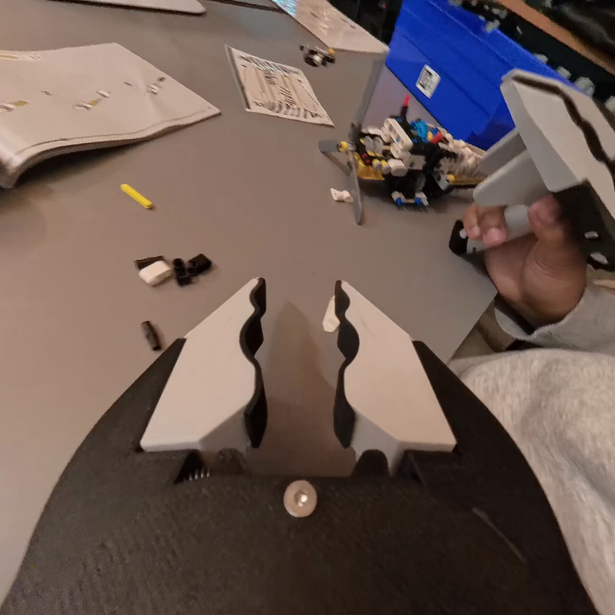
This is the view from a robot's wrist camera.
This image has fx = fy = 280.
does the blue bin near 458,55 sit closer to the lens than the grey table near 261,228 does No
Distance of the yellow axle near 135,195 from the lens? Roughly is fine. 19 cm
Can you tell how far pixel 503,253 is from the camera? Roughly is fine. 26 cm
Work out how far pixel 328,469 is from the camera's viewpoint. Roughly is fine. 14 cm
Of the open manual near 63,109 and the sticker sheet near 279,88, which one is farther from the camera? The sticker sheet
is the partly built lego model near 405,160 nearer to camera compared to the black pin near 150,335 No
